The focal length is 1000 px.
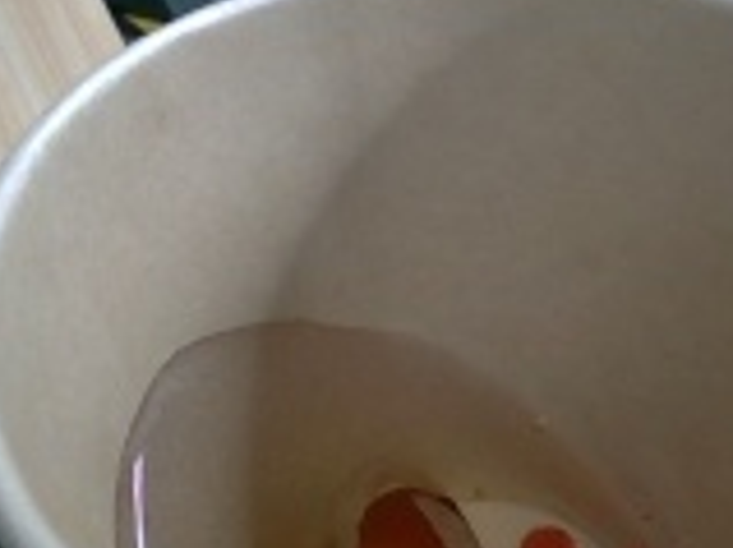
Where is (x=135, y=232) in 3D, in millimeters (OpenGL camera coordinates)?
(-22, 4, -94)

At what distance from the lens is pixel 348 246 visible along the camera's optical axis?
0.421ft

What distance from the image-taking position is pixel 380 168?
0.399 feet

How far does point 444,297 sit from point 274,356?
25mm

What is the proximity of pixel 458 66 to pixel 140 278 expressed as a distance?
1.70 inches

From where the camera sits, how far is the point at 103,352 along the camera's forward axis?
0.093 metres

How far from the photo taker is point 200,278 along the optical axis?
11.0 cm

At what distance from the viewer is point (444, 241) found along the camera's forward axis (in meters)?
0.132

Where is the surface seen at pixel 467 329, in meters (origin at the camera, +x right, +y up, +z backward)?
(0.014, -0.008, -0.141)

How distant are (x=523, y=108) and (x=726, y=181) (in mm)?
24

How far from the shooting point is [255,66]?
3.89 inches

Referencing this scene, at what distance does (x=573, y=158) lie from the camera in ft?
0.394

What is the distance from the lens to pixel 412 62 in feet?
0.366

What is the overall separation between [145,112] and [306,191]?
0.030 metres

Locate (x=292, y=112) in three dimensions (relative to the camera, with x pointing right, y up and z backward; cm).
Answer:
(-0.8, 1.7, -10.7)

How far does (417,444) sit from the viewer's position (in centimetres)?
14.7
